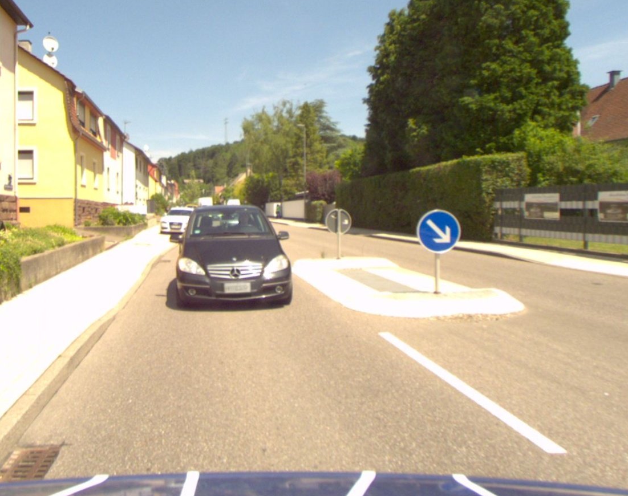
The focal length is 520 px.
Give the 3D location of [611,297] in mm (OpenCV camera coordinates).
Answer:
(4650, 766, 9992)

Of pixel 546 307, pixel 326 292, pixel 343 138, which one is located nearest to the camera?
pixel 546 307

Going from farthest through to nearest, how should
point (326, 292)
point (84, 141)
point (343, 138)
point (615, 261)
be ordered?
point (343, 138) → point (84, 141) → point (615, 261) → point (326, 292)

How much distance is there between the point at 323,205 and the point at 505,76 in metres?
21.8

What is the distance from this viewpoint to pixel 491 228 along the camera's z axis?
18.9 m

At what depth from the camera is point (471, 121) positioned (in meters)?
21.5

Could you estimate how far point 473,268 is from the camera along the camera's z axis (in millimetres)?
13889

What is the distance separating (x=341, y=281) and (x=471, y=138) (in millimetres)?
12383

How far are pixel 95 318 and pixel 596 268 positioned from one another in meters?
11.0

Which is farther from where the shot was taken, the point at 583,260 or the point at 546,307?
the point at 583,260

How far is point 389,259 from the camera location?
52.3ft

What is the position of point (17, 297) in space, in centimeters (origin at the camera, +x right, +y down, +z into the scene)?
(-473, 81, 750)

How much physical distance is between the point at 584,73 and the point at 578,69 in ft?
1.16

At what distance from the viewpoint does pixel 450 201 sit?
20583mm

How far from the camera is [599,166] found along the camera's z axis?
17378 millimetres

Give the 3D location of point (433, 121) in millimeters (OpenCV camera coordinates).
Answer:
(4793, -5503, 23825)

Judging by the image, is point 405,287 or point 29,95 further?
point 29,95

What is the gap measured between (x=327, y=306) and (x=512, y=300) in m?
3.06

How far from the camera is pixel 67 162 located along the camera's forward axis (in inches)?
889

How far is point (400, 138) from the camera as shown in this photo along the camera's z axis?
26.5 metres

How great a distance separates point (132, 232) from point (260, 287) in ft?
56.8

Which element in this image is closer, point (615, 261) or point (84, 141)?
point (615, 261)

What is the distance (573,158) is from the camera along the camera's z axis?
58.0 feet
